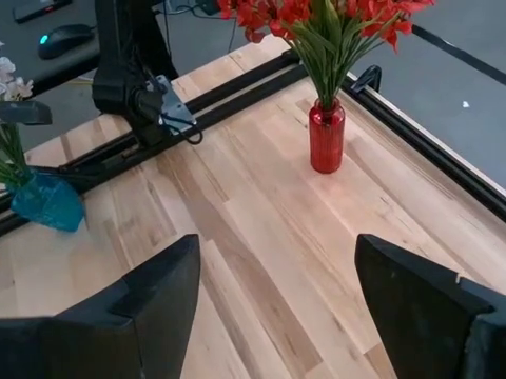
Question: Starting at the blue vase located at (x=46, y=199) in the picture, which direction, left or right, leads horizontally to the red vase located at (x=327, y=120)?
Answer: Right

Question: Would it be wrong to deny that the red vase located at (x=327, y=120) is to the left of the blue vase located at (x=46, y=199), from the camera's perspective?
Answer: No

